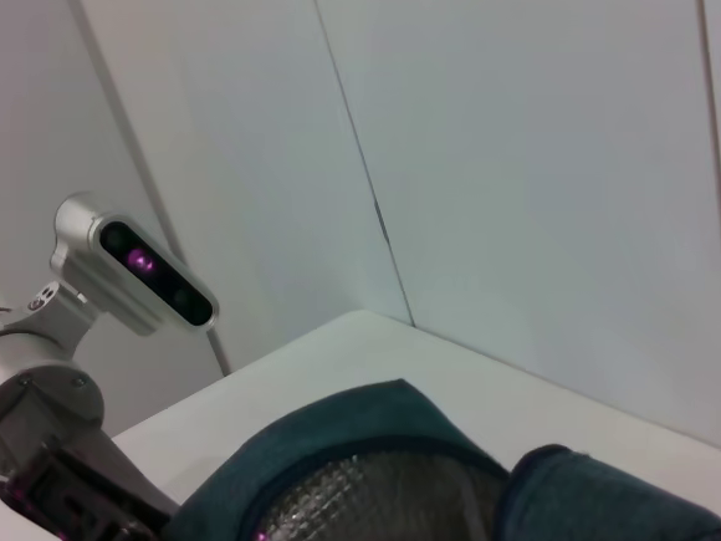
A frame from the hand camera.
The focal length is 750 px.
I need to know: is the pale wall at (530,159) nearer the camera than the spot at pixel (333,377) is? Yep.
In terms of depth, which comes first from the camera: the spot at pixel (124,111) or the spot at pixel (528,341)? The spot at pixel (528,341).
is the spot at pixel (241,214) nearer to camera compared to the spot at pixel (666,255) Nope.
